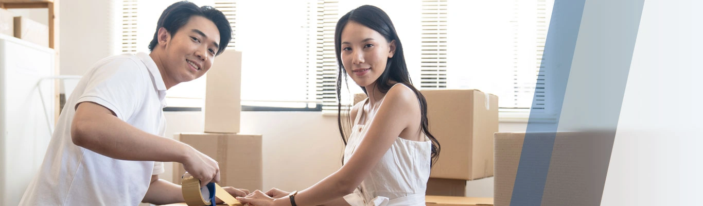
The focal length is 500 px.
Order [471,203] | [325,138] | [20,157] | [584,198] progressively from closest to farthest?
[584,198], [471,203], [20,157], [325,138]

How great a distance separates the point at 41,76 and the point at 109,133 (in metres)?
1.91

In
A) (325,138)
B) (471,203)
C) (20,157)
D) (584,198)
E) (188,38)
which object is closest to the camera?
(584,198)

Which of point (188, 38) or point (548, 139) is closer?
point (548, 139)

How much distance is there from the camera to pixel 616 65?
1.75 feet

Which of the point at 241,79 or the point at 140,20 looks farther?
the point at 140,20

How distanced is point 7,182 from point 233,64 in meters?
1.13

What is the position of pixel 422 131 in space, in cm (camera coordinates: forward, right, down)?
(130, 18, 7)

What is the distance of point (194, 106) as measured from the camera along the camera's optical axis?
3072mm

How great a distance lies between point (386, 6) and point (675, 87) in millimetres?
2543

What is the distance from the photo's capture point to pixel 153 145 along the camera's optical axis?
0.92m

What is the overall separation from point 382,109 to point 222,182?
1489 mm

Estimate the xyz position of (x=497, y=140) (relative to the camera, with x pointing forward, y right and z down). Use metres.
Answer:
(1.38, 0.40, 0.10)

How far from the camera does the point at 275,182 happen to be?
2963 mm

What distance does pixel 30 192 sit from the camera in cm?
109

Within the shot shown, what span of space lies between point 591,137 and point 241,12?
2.63 meters

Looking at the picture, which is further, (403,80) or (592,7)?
(403,80)

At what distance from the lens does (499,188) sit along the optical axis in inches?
53.5

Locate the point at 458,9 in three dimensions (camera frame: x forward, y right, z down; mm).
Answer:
(2883, 618, -543)

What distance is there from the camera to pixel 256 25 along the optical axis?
3035mm

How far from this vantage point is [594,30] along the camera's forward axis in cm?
58

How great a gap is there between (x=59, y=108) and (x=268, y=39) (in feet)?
3.94

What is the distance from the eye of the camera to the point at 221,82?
251cm
